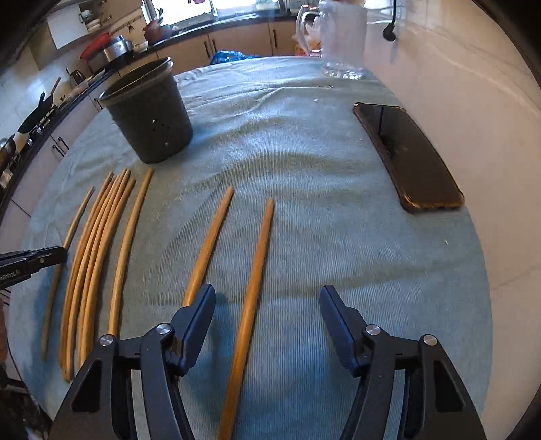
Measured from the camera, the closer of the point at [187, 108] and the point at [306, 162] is the point at [306, 162].
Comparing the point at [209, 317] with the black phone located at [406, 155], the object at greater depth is the black phone located at [406, 155].
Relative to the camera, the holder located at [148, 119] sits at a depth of 15.1cm.
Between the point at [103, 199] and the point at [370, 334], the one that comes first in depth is the point at [370, 334].
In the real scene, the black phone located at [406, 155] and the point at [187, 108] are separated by 29.2cm, point to point.
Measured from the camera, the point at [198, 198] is 16.7cm away.
